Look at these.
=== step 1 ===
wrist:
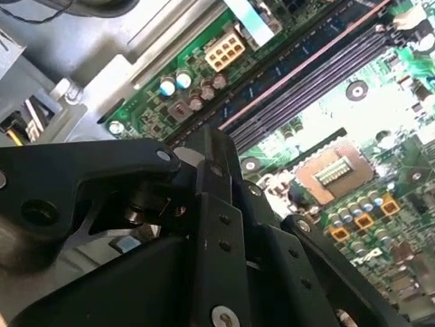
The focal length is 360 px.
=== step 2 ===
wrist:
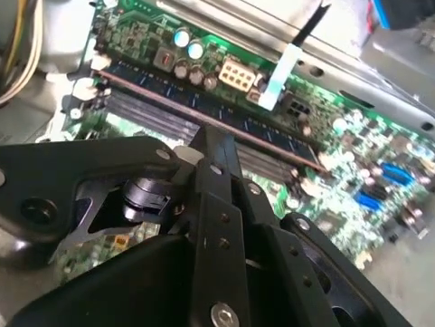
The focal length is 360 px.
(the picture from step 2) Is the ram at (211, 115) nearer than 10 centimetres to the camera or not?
No
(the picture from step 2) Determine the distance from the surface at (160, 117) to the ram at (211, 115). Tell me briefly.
Around 4.1 centimetres, point to point.
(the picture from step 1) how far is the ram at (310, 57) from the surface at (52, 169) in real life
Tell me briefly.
Just about 11.8 centimetres.
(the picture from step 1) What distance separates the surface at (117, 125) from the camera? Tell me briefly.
Estimated at 20.7 centimetres.
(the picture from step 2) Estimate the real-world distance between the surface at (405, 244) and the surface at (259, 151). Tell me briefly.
About 12.6 centimetres, straight-line.
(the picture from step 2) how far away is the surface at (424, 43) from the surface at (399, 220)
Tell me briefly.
approx 13.9 centimetres
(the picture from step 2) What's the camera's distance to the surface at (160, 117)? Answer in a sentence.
The surface at (160, 117) sits about 21.7 centimetres away.
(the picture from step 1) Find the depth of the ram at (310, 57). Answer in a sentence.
It's about 15.4 centimetres away.
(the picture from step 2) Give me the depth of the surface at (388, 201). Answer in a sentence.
The depth is 25.4 centimetres.
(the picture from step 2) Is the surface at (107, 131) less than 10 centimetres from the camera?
No
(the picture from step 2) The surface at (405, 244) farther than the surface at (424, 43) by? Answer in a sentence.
It's 9.7 centimetres deeper.
